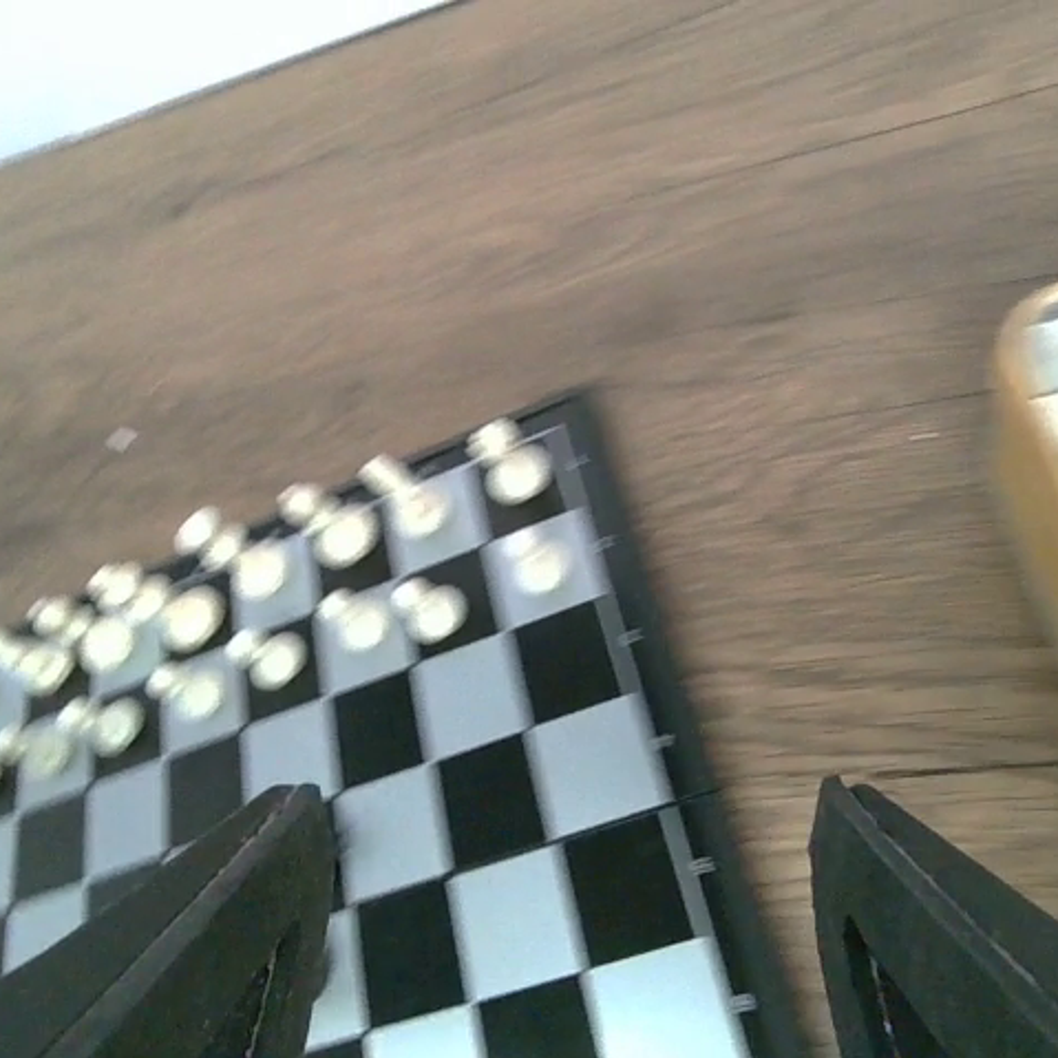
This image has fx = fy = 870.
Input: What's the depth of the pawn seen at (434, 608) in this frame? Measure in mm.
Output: Depth: 269 mm.
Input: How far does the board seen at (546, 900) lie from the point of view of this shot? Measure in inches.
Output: The depth is 8.9 in.
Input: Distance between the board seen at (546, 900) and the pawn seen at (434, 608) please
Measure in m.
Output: Around 0.092 m.
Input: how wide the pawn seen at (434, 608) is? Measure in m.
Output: The pawn seen at (434, 608): about 0.019 m.
